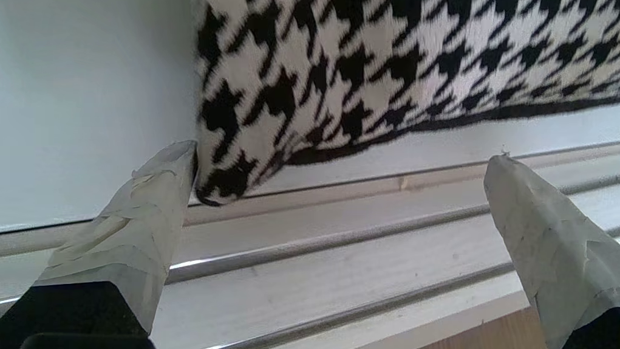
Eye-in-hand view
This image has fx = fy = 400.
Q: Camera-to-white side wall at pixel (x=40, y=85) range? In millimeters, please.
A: Roughly 168 millimetres
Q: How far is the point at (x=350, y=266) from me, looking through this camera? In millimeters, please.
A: Roughly 222 millimetres
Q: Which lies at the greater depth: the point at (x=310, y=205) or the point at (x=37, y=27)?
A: The point at (x=310, y=205)
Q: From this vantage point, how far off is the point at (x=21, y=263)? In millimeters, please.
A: Roughly 162 millimetres
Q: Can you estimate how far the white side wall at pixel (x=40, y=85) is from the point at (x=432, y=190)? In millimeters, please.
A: Roughly 218 millimetres
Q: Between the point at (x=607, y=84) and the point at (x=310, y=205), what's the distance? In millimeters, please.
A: Roughly 155 millimetres
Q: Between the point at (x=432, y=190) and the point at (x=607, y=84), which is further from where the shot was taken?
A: The point at (x=432, y=190)
